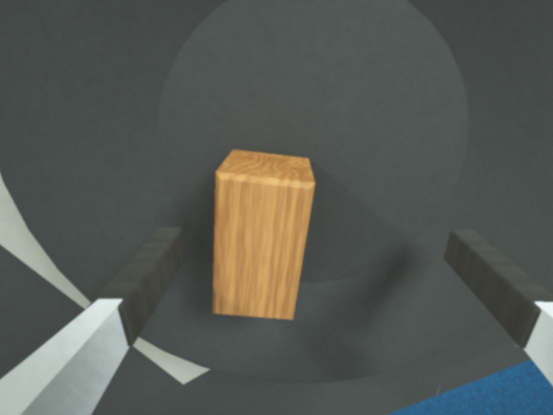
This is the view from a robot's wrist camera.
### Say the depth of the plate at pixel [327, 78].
approx. 9.6 centimetres

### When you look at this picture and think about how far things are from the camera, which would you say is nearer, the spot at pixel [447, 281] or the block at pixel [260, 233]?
the block at pixel [260, 233]

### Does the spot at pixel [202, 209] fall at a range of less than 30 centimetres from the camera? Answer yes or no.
yes

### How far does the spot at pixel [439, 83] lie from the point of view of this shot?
approx. 9.5 centimetres

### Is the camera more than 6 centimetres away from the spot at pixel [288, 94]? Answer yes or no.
yes

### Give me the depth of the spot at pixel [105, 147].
approx. 10.3 centimetres

